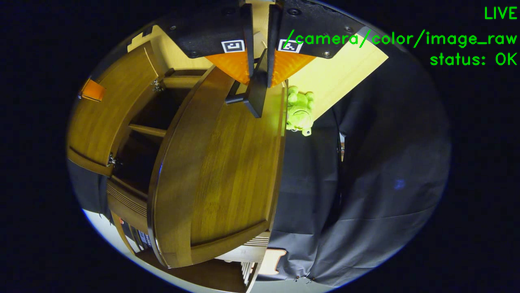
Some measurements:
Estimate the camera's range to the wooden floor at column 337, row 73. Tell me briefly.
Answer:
Looks like 0.348 metres.
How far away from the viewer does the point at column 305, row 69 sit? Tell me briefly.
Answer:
Roughly 0.382 metres from the viewpoint.
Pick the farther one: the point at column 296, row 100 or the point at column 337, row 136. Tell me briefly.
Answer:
The point at column 337, row 136 lies farther out.
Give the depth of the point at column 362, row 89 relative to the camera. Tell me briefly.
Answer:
It's roughly 0.455 metres from the lens.
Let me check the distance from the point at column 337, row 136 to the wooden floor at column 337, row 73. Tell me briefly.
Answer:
I'd say 0.389 metres.
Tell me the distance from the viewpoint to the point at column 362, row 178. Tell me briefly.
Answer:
Roughly 0.383 metres.
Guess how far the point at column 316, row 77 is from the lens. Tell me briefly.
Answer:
Roughly 0.409 metres from the viewpoint.
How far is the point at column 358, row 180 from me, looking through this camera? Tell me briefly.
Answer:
Approximately 0.396 metres.
